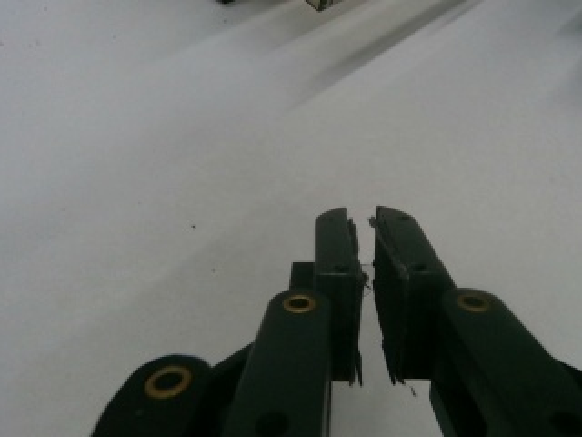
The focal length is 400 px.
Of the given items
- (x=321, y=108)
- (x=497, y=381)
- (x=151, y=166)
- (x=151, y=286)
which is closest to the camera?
(x=497, y=381)

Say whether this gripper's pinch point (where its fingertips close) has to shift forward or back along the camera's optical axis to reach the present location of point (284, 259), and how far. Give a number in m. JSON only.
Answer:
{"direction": "forward", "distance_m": 0.035}

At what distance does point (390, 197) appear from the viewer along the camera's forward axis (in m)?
0.165

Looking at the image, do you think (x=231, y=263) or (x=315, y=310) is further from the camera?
(x=231, y=263)

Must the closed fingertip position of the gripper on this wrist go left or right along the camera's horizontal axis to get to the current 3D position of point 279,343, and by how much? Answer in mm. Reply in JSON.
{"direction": "left", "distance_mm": 20}

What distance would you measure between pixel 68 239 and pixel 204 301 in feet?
0.178

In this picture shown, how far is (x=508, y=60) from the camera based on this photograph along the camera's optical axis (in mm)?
218

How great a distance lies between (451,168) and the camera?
6.92 inches

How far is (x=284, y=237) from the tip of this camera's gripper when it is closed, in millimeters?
45

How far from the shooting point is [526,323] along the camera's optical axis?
142mm

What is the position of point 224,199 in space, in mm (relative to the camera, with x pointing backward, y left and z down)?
(-159, 26, -8)

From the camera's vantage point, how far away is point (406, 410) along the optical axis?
0.124 meters

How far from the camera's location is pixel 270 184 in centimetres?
16.4

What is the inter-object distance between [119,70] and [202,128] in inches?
2.06

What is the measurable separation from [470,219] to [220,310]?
10.8 centimetres

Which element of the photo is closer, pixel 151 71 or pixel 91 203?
pixel 91 203

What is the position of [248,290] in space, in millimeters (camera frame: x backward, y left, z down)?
(-141, 15, 25)

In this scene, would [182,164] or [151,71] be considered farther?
[151,71]

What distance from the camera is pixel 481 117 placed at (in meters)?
0.194

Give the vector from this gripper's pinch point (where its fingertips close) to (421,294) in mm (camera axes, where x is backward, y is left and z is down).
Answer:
(38, -7, 7)

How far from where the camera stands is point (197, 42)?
0.202m

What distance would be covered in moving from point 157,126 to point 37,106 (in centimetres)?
5.0

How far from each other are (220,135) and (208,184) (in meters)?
0.026

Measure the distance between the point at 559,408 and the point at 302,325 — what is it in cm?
3.8

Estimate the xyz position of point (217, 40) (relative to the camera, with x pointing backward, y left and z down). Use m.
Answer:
(-0.205, 0.037, -0.091)

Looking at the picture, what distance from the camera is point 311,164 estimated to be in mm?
170

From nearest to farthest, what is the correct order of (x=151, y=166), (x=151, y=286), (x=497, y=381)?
(x=497, y=381)
(x=151, y=286)
(x=151, y=166)
